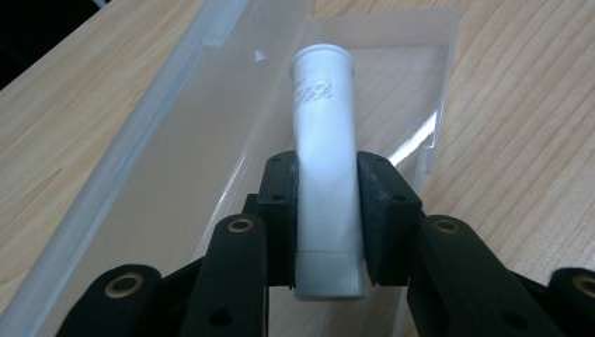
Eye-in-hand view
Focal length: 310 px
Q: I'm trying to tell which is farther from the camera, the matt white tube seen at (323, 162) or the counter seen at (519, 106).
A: counter
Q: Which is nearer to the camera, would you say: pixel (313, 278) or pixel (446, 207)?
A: pixel (313, 278)
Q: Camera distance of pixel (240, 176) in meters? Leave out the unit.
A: 0.151
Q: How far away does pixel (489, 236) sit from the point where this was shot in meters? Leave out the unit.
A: 0.106
